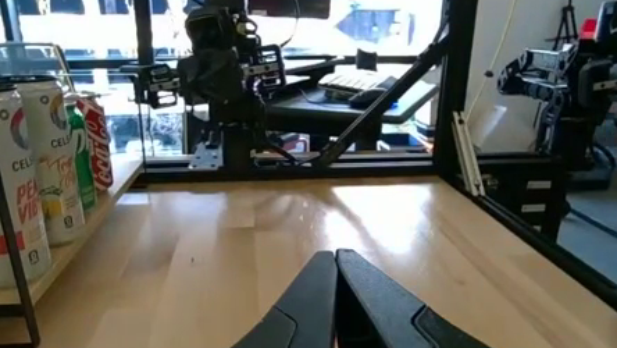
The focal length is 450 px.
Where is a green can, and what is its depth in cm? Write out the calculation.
Location: (84, 142)
Opposite edges: (72, 103), (91, 209)
Span in the image = sqrt((91 - 72)^2 + (209 - 103)^2) = 108 px
Actual span ≈ 11.6 cm
Depth = focal length * actual span / span in the image = 450 * 11.6 / 108 = 48.3 cm
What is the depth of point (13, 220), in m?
0.34
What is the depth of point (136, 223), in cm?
59.2
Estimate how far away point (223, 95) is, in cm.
55.4
